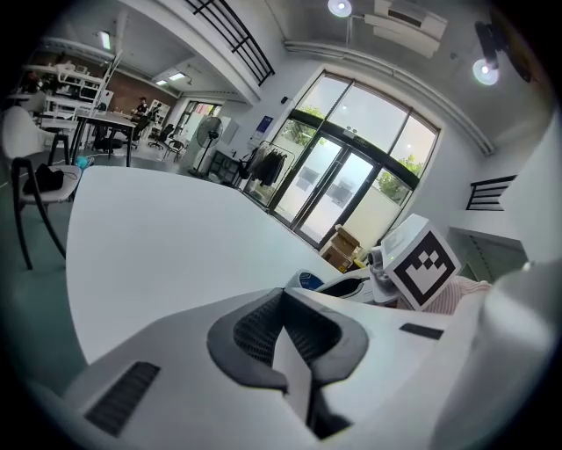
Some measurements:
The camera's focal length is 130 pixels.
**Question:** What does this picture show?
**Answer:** It is a fisheye view from a gripper's camera, looking over a white table toward a bright, high-ceilinged workspace with glass doors.

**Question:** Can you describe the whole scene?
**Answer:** A gripper with dark jaws is in the foreground, with a white tabletop just beyond it. Behind the table is a large room with a chair, a standing fan, clothes hanging on a rack, and cardboard boxes near tall glass doors. Desks and shelving fill the far left, and lights hang from the ceiling.

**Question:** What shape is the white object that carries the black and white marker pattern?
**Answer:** A cube

**Question:** The spot at (218, 160) is further than the spot at (357, 256) by how much, in m?
**Answer:** 0.44 m

**Question:** Straight-line distance, the spot at (218, 160) to the point at pixel (309, 279), in m?
**Answer:** 3.93 m

**Question:** hey which is further back, the spot at (220, 248) or the spot at (385, 222)
**Answer:** The spot at (385, 222)

